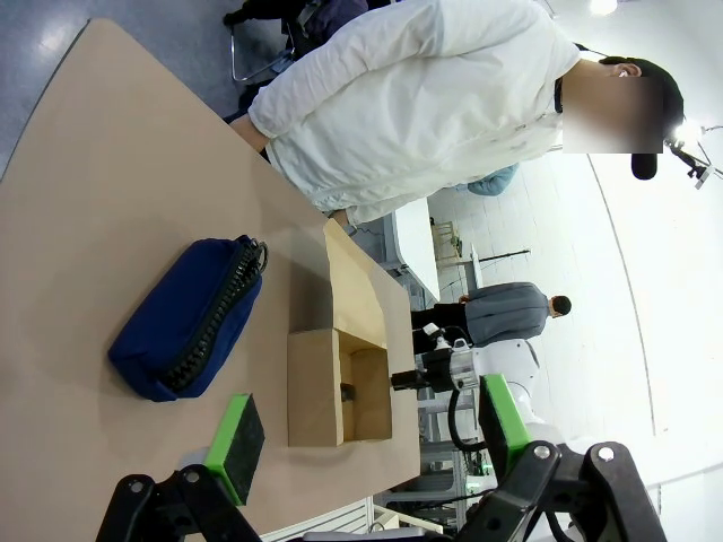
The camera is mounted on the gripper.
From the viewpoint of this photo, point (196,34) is one hundred sixty-three centimetres away.
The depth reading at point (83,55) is thirty-three centimetres.
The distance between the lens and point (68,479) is twenty-six centimetres.
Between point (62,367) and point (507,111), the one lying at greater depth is point (507,111).
